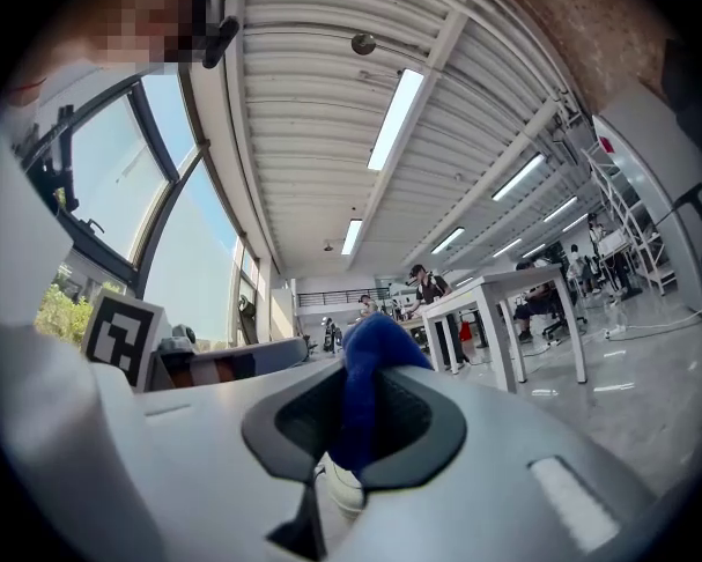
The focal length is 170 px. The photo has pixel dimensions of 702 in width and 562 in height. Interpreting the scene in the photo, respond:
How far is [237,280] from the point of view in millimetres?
2424

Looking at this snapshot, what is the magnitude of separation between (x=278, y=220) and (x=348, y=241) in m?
1.393

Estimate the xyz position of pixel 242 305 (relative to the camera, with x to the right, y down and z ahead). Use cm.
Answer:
(-98.8, 23.1, 145.2)

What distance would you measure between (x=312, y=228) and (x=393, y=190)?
1719 mm

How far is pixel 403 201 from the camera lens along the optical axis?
2963 millimetres

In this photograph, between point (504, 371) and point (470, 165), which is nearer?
point (504, 371)

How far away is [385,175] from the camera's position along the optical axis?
2179 millimetres

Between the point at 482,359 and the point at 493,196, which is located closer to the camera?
the point at 482,359

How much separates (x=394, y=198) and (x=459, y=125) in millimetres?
1557

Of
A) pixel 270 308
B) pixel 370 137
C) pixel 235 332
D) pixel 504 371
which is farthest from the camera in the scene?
pixel 270 308

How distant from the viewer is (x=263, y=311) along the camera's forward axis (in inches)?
124.90

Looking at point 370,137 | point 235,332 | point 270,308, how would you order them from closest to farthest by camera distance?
1. point 370,137
2. point 235,332
3. point 270,308

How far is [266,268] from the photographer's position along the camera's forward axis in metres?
3.523

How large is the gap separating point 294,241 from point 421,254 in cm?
339.1

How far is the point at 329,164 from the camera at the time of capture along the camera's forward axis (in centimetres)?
211.9

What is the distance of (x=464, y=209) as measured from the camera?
2998mm

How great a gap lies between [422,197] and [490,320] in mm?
3013

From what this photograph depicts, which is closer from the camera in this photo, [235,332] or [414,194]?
[235,332]

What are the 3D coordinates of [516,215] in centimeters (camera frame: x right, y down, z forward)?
(405.8, -158.1, 309.6)

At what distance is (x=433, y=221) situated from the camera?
3625 millimetres

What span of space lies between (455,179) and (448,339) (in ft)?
8.667

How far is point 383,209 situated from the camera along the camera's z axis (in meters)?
3.126

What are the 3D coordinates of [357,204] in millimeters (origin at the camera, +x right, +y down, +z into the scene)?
(115, -1360, 2918)
